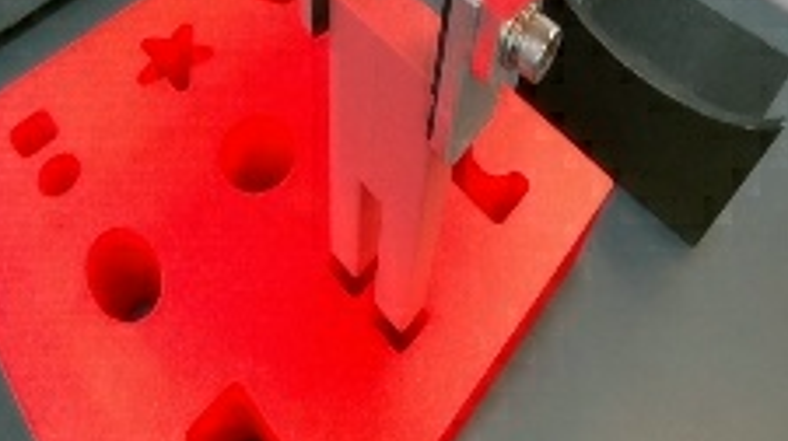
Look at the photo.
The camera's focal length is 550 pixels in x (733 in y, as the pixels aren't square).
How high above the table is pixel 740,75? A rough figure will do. 0.02 m
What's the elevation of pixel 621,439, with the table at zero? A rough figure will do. 0.00 m
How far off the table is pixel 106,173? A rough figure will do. 0.05 m
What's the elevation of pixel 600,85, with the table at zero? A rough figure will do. 0.04 m
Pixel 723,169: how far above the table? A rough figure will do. 0.04 m
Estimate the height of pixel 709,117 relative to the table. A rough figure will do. 0.06 m
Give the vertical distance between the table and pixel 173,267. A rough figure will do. 0.05 m
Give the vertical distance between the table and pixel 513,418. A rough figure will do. 0.00 m
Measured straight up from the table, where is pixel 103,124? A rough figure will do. 0.05 m
